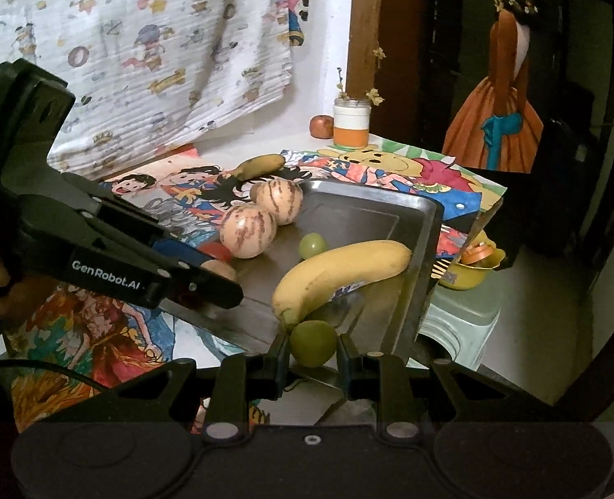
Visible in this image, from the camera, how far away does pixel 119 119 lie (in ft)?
1.32

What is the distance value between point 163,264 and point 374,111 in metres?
0.69

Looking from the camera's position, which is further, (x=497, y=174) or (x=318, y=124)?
(x=497, y=174)

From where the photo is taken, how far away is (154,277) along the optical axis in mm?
128

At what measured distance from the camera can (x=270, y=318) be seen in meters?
0.22

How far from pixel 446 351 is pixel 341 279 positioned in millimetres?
636

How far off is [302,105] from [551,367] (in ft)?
4.21

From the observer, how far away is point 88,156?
38.8 cm

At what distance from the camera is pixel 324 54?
0.67 metres

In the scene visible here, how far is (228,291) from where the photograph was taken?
0.612 ft

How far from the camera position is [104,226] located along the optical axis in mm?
135

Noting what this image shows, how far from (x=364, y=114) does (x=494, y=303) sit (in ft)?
1.74

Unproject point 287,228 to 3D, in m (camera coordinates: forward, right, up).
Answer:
(0.334, -0.021, 0.023)

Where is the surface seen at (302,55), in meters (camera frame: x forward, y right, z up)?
(0.636, -0.013, 0.469)

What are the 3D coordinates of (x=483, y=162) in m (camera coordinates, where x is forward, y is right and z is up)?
(0.973, 0.652, 0.332)

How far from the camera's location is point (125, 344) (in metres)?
0.19

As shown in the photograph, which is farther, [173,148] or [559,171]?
[559,171]

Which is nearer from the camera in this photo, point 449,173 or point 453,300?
point 449,173

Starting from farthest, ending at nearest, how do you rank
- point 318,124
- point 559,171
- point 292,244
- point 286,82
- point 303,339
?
point 559,171
point 318,124
point 286,82
point 292,244
point 303,339

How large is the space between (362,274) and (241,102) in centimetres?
48.4

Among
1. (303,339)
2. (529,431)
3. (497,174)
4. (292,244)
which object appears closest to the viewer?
(529,431)

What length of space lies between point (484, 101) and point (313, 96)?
602 millimetres

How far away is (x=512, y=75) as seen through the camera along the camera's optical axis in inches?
31.27
